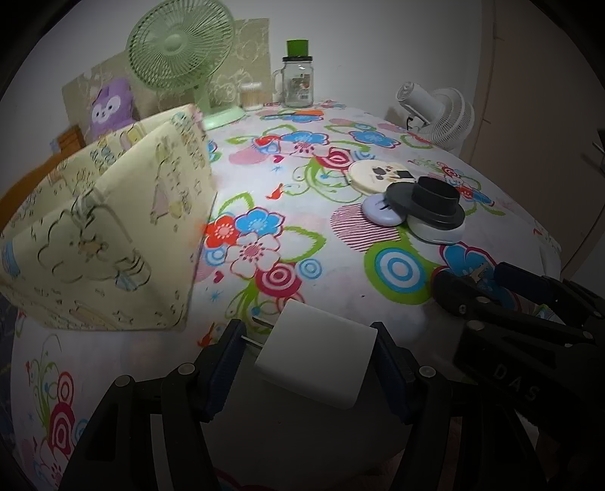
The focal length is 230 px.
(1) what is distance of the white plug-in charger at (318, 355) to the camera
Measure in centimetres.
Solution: Its depth is about 9.1 cm.
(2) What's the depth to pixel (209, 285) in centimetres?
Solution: It's roughly 14.5 cm from the lens.
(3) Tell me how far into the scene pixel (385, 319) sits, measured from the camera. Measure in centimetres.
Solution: Its depth is about 12.8 cm.
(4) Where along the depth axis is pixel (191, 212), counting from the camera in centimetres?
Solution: The depth is 14.4 cm.
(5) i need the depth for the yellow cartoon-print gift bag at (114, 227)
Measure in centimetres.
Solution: About 6.4 cm.
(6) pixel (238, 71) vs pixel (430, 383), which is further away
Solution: The farther one is pixel (238, 71).
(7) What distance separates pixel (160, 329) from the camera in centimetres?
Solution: I'd estimate 12.2 cm.
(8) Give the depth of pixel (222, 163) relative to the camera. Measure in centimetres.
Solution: Estimated at 26.6 cm.
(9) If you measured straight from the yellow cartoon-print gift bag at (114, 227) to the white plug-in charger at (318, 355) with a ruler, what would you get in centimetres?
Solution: Around 9.7 cm.
